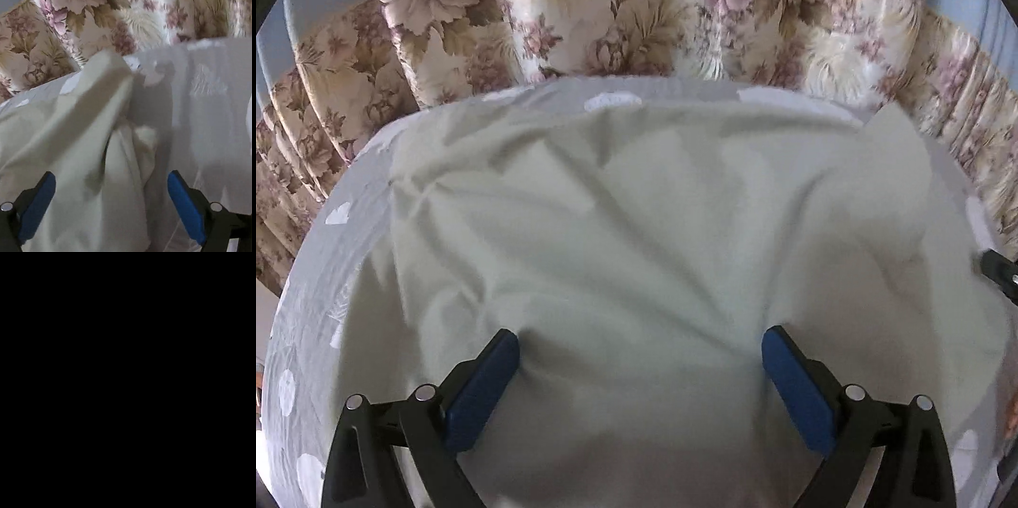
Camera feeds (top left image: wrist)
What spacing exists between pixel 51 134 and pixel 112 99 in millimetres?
75

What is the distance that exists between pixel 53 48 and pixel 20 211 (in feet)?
1.75

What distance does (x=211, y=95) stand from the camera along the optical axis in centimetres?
19.3

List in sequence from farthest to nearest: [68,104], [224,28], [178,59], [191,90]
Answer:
[224,28]
[178,59]
[191,90]
[68,104]

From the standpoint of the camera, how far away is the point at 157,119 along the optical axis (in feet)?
0.65

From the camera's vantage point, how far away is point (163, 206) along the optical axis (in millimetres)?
131

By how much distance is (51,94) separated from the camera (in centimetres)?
35.2

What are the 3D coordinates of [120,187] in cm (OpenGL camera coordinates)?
(-0.3, -4.4, -11.6)

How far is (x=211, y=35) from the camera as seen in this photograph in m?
0.38

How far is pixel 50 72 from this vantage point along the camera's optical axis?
0.51 meters

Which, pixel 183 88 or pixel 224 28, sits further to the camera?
pixel 224 28

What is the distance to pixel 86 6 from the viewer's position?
0.33 meters

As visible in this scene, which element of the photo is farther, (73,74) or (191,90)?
(73,74)

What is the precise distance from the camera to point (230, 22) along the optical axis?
0.28m

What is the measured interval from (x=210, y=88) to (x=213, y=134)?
0.07 m

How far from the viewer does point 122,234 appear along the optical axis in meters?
0.10

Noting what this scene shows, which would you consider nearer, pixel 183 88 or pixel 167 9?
pixel 183 88

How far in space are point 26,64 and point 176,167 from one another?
50.6cm

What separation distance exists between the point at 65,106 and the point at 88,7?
1.033ft

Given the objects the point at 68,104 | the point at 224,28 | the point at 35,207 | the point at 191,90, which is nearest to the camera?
the point at 35,207

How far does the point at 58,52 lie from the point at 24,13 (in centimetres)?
18.1

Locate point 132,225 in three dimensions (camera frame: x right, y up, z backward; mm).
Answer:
(6, -69, -103)

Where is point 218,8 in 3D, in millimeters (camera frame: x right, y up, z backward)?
(249, 303, -314)
